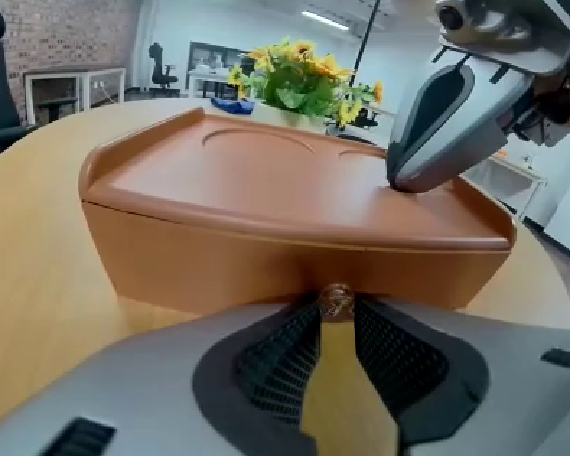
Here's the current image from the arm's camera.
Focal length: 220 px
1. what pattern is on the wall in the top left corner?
reddish brickwork
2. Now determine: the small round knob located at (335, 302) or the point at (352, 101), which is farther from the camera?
point at (352, 101)
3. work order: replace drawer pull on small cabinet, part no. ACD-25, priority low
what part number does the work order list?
the work order lists part number ACD-25.
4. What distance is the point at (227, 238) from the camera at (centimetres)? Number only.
8.7
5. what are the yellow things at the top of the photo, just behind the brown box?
flowers
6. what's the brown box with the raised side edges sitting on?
a light wooden table
